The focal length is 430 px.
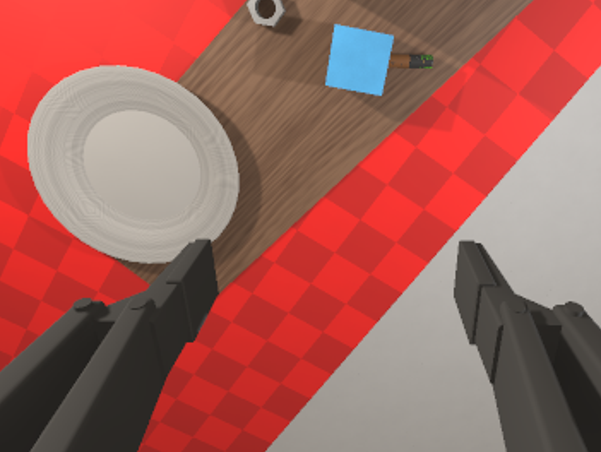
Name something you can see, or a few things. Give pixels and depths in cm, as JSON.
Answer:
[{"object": "block", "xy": [358, 60], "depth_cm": 40.2}, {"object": "battery", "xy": [410, 62], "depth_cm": 43.5}, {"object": "plate", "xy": [132, 163], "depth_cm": 53.0}]

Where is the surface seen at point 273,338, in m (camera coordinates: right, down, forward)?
(-0.031, 0.156, 0.630)

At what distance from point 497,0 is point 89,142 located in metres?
0.475

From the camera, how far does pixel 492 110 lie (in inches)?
18.19

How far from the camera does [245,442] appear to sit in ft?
2.375

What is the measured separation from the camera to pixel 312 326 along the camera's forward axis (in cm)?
61.5

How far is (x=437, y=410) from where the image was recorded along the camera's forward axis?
1.531 metres

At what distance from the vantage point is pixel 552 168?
1.118 m

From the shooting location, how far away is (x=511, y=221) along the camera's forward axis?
3.930ft

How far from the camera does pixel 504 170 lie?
0.490 metres

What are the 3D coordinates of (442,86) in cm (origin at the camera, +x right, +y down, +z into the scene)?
(16.2, -15.6, 45.7)

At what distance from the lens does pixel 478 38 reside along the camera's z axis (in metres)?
0.429
